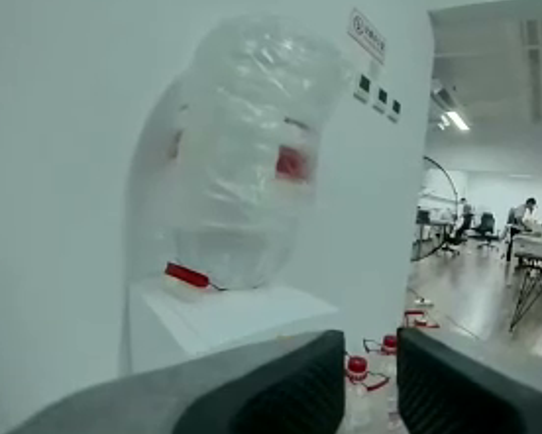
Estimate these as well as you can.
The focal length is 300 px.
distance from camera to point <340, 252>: 102.2 centimeters
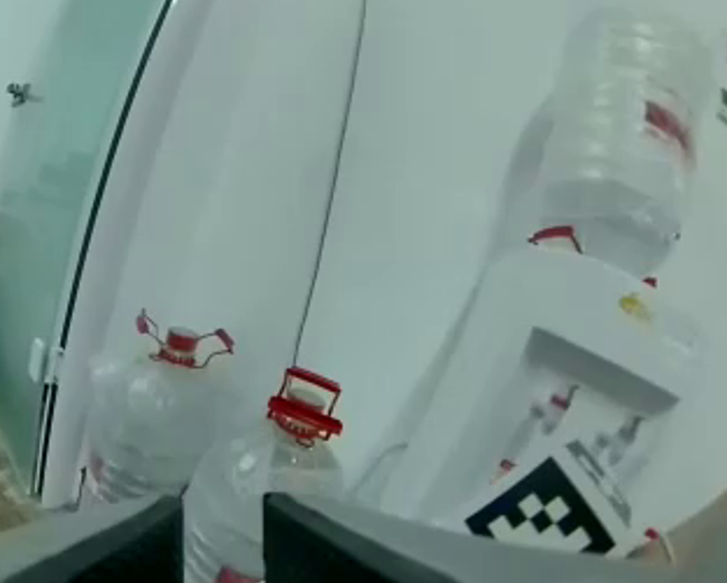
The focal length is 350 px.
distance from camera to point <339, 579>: 6.0 centimeters
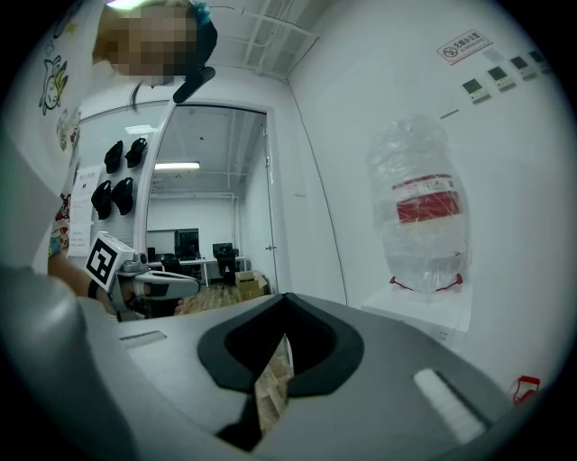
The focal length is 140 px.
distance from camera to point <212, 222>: 391.3 centimeters
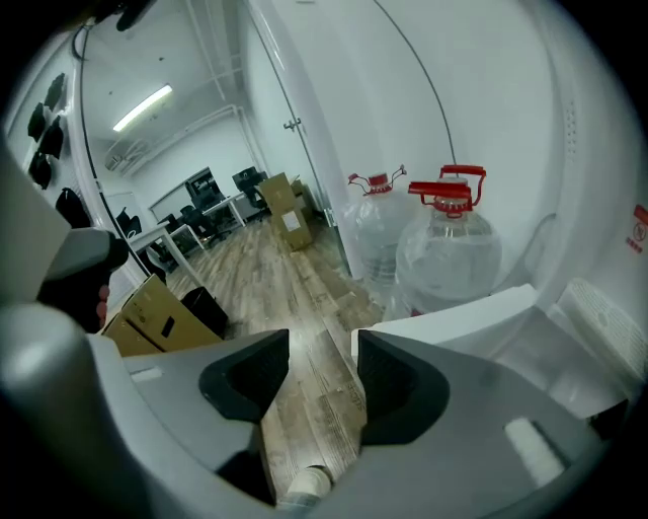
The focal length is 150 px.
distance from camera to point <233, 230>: 347.3 centimeters
